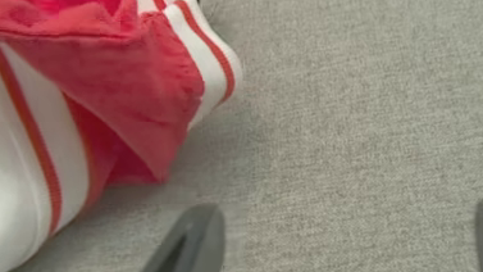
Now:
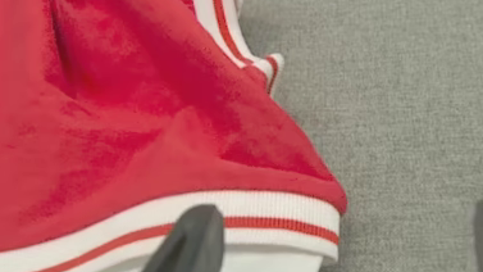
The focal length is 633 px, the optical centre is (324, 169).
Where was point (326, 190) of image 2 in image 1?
moved
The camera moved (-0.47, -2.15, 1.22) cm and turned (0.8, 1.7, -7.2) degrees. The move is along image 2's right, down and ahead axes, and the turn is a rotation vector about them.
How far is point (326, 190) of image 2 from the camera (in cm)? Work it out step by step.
Match in image 1: it moved, so can't triangulate
Depth by eye ≈ 18.3 cm
